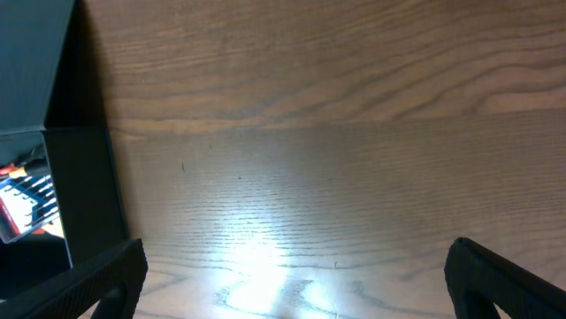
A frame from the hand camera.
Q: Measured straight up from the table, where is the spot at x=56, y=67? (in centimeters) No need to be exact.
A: 5 cm
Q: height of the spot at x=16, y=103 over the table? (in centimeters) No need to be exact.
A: 7 cm
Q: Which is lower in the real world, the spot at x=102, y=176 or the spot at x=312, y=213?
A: the spot at x=312, y=213
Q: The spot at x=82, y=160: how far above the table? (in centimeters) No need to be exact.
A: 4 cm
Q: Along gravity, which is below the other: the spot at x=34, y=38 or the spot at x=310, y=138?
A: the spot at x=310, y=138
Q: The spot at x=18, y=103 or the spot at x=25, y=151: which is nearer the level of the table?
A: the spot at x=25, y=151
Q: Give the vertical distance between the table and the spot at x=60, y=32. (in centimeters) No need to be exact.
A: 3 cm
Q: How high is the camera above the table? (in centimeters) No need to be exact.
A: 31 cm
